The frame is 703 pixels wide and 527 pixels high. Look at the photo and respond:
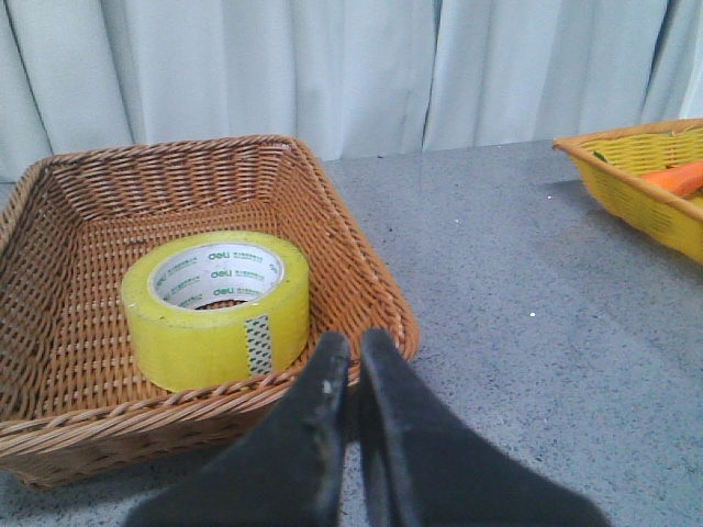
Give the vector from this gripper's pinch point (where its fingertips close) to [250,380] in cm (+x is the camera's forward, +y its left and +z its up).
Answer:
(13.5, 4.6, -3.1)

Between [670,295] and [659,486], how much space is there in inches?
7.53

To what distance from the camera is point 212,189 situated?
51.3cm

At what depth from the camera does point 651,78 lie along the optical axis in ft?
2.500

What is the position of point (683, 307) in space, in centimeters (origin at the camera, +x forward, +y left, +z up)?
(42.0, -25.4, -5.1)

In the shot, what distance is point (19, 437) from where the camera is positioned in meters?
0.221

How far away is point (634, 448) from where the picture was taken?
30.7cm

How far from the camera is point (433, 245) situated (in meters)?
0.494

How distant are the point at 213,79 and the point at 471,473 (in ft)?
1.867

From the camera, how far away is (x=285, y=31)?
1.889 ft

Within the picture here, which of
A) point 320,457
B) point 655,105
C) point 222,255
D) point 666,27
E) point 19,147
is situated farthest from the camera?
point 655,105

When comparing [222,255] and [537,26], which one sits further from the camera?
[537,26]

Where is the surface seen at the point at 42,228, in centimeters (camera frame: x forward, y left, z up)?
(41.3, 23.4, 1.0)

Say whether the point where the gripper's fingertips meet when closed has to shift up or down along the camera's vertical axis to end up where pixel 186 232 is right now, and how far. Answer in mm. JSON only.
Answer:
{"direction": "up", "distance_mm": 41}

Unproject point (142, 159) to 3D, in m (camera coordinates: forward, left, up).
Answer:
(0.488, 0.188, 0.073)

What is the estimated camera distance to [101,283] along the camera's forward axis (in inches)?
16.09

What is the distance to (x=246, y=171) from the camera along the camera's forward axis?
1.706 feet

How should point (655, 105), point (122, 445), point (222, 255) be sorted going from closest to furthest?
point (122, 445) < point (222, 255) < point (655, 105)

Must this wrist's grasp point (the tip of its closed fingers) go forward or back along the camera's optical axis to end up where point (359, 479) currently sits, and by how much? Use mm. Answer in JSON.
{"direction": "forward", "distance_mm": 170}

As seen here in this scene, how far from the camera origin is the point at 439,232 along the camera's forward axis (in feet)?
1.688

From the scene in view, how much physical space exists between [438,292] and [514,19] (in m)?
0.404

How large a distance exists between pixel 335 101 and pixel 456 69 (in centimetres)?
14.9

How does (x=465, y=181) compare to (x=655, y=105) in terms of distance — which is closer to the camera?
(x=465, y=181)

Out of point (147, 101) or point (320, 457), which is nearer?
point (320, 457)

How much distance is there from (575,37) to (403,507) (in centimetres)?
73.7

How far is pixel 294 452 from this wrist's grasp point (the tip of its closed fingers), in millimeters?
51

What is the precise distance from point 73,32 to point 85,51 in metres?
0.018
